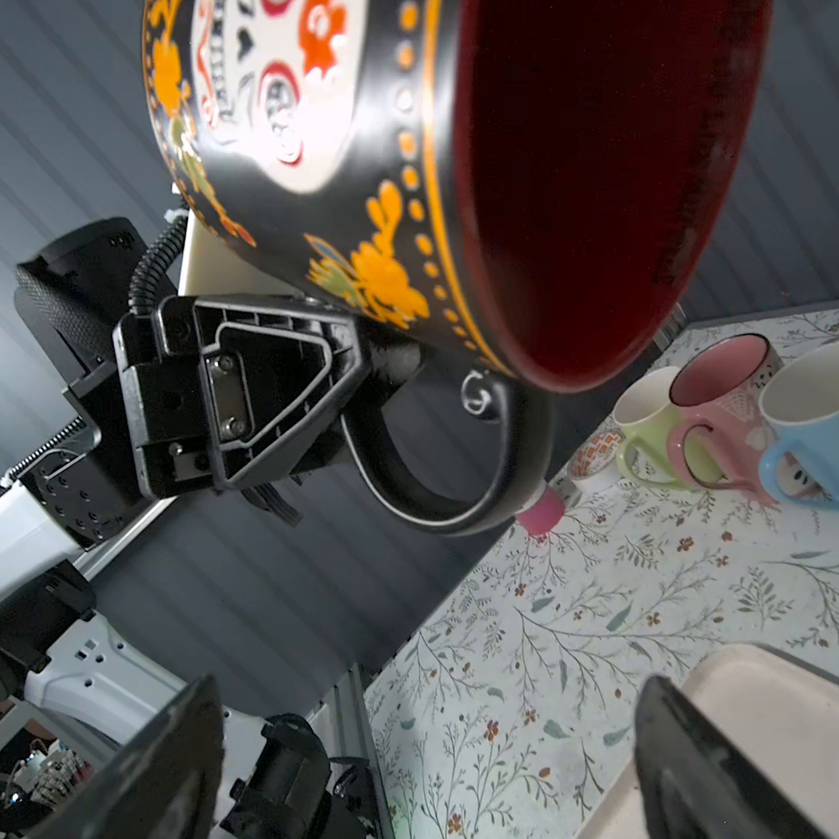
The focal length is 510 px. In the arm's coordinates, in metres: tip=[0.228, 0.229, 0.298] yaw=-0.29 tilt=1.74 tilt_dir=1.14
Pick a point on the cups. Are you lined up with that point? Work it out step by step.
Cups: pixel (834, 430)
Going straight down, the gripper lands: below the picture
Offset right in the picture ≈ 0.197 m
Offset up in the picture ≈ 0.245 m
Picture right, in the arm's axes = (cos(yaw), sin(yaw)) = (cos(-0.29), sin(-0.29)) = (0.958, -0.286)
Picture up, in the arm's axes = (-sin(yaw), cos(yaw)) = (0.286, 0.958)
Move = offset right · picture right + offset up · picture up = 0.197 · (0.958, -0.286) + 0.245 · (0.286, 0.958) = (0.259, 0.178) m
Goal = tip + move = (0.228, 0.229) + (0.259, 0.178) = (0.487, 0.407) m
Length of the move = √(0.259² + 0.178²) = 0.314 m
Lined up (within 0.02 m)? 0.314 ≥ 0.02, so no
